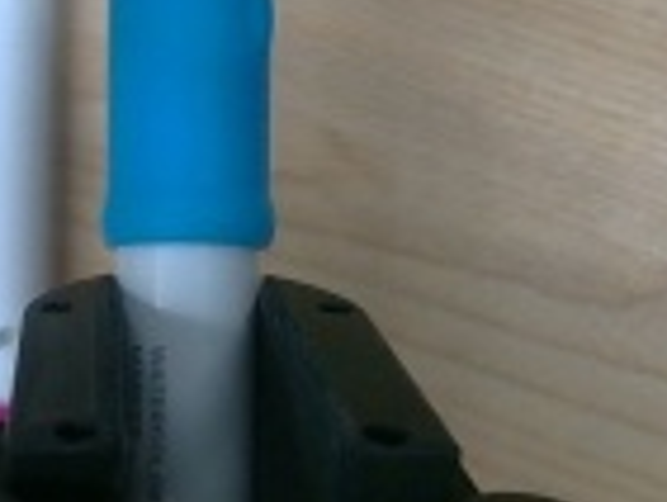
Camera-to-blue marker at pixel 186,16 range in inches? Roughly 3.8 in.
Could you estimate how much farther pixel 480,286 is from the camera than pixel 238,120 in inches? Roughly 2.5 in.
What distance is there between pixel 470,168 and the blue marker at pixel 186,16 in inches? Roughly 3.0 in.
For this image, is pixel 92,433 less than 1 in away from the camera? No.
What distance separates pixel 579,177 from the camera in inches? Roughly 6.5 in.
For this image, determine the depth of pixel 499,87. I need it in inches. Roughly 6.6 in.
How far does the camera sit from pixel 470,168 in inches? Roughly 6.5 in.
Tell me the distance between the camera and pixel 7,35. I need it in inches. Roughly 5.8 in.
